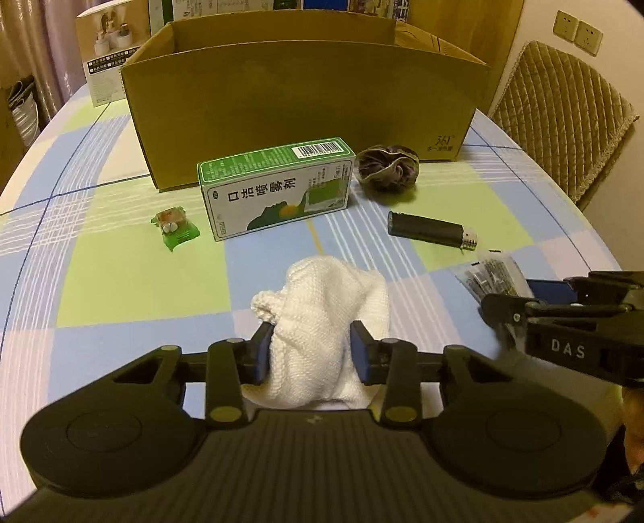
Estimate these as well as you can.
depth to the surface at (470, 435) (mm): 48
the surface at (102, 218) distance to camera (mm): 232
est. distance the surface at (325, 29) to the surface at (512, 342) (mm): 435
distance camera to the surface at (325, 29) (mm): 336
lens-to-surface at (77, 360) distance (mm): 151
